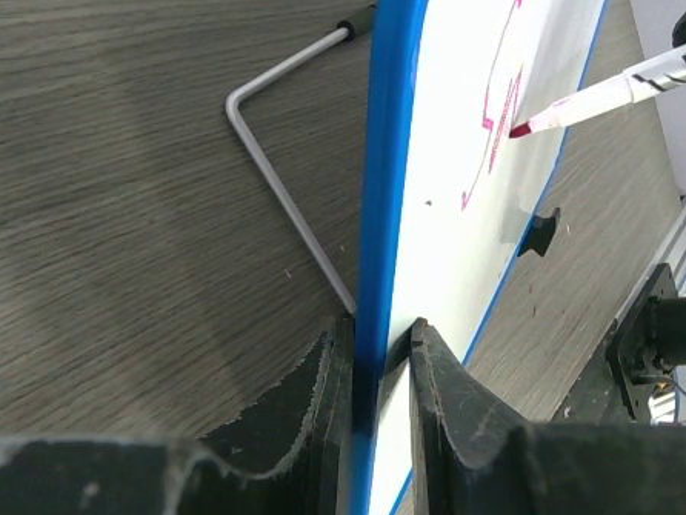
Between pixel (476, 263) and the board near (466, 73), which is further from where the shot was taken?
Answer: Pixel (476, 263).
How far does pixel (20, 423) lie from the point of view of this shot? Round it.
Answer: Approx. 17 centimeters.
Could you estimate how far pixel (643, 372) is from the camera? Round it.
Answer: Approx. 50 centimeters.
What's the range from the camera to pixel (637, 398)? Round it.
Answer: Approx. 49 centimeters.
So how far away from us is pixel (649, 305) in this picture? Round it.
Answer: Approx. 53 centimeters.
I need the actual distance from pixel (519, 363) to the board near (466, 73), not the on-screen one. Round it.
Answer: Approx. 29 centimeters.
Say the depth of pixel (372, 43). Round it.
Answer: Approx. 9 centimeters.
